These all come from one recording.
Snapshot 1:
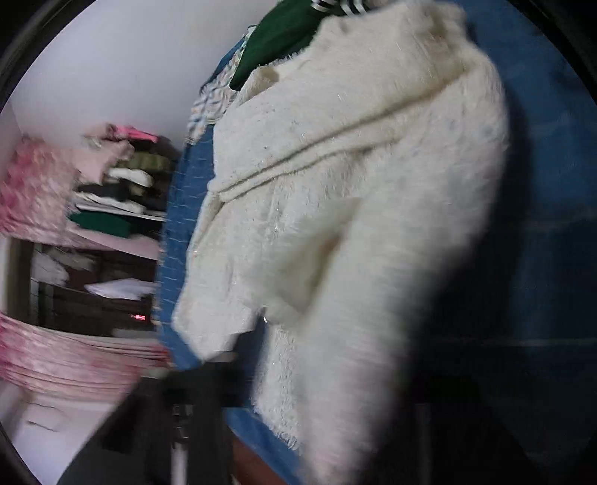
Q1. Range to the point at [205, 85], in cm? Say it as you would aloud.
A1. Ninety-five centimetres.

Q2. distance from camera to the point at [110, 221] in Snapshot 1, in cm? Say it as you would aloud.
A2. One hundred twenty-seven centimetres.

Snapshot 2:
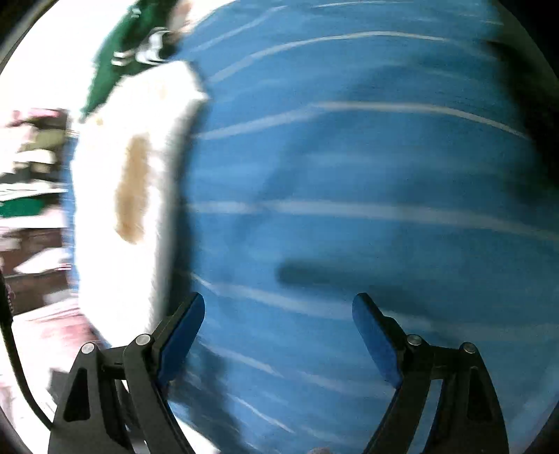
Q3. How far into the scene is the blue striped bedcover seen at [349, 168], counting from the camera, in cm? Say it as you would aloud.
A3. Ten centimetres.

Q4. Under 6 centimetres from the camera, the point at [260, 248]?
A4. No.

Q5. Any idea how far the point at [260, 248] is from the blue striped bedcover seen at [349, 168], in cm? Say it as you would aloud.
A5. Seven centimetres.

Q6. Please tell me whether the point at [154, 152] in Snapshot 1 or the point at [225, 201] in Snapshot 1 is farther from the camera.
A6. The point at [154, 152] in Snapshot 1.

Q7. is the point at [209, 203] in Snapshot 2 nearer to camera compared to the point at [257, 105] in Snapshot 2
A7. No.

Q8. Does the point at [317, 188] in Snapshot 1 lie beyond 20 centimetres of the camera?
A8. No.

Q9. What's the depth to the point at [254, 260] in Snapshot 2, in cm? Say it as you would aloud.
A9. Fourteen centimetres.

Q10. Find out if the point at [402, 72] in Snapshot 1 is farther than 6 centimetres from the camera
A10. Yes.

